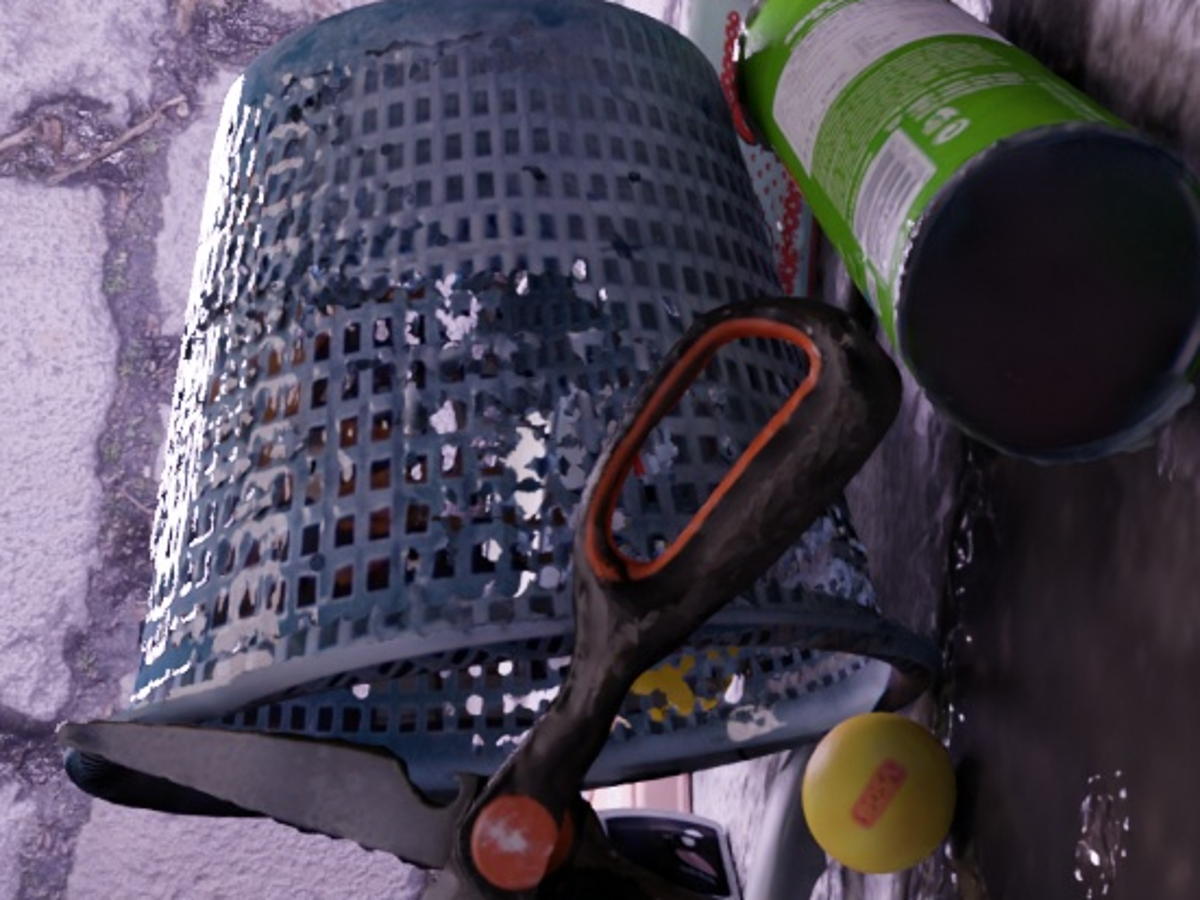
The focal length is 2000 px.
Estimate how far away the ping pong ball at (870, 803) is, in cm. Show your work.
Edge pixels: (879, 712), (879, 874)
True size: about 4.2 cm
Apparent size = 874 - 712 = 162 px
Distance from the camera = focal length * true size / apparent size = 2000 * 4.2 / 162 = 51.9 cm
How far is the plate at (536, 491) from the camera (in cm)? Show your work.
Edge pixels: (555, 254), (555, 685)
True size: about 17.0 cm
Apparent size = 685 - 254 = 431 px
Distance from the camera = focal length * true size / apparent size = 2000 * 17.0 / 431 = 78.9 cm
